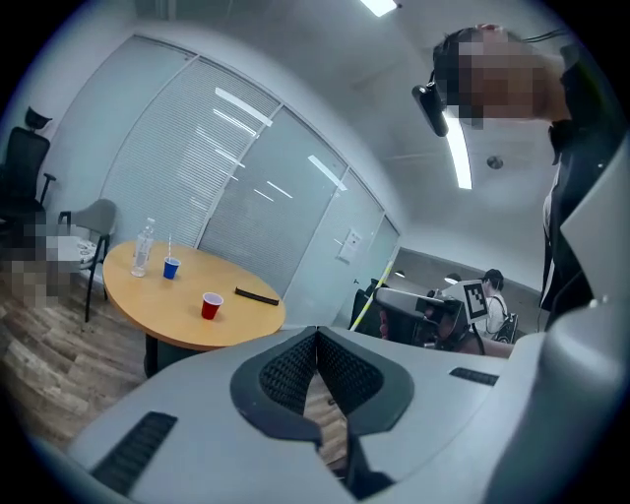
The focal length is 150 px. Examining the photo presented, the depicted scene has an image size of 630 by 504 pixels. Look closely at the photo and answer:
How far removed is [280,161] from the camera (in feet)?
4.49

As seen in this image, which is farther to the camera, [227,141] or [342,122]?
[342,122]

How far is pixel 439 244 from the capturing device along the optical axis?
8.193 feet

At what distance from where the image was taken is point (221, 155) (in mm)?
1073

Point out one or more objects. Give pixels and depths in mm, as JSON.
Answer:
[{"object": "round wooden table", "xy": [193, 300], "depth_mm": 484}]

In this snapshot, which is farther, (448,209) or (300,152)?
(448,209)

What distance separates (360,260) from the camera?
7.879ft

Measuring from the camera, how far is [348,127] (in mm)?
1702

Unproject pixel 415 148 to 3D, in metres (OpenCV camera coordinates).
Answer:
(1.728, -1.792, 1.956)

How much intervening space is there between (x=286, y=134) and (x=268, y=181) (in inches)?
22.42

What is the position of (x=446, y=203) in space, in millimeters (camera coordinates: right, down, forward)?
(2776, -1039, 2463)

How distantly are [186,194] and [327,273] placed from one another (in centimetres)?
185.3

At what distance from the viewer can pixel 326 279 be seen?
2089 mm

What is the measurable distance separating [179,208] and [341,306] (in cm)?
252.7

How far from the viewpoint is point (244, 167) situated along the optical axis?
3.972 feet

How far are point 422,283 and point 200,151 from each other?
5763 millimetres

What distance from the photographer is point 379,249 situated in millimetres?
2635

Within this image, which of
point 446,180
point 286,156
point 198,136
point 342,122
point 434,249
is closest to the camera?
point 198,136
